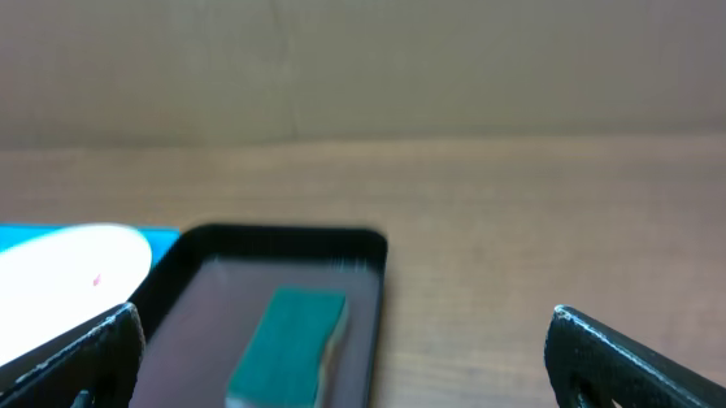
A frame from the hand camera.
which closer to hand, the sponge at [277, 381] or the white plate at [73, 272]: sponge
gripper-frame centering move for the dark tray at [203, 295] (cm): 12.0 to the left and 17.4 down
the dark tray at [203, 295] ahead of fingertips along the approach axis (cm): 21.0
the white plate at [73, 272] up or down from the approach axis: down
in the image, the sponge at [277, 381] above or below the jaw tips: below
